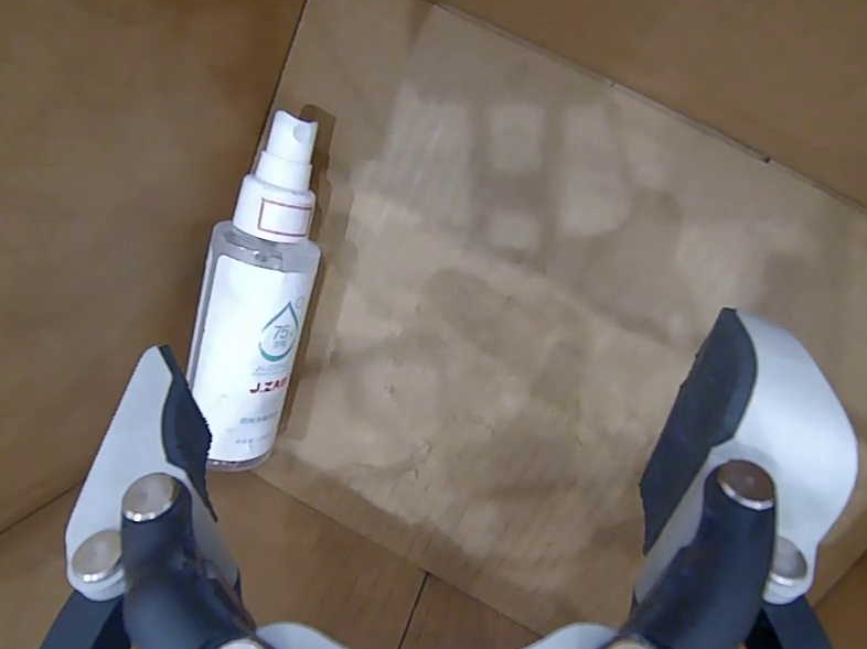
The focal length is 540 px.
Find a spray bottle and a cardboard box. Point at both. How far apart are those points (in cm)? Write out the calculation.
Spray bottle: pixel (257, 309), depth ≈ 19.3 cm
Cardboard box: pixel (47, 41), depth ≈ 11.3 cm
Difference across the image ≈ 6.5 cm
Depth difference = 19.3 − 11.3 = 8.0 cm
Straight-line distance = √(difference across the image² + depth difference²) = √(6.5² + 8.0²) = 10.3 cm
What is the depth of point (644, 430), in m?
0.204
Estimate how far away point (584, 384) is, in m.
0.206
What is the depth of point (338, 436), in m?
0.236
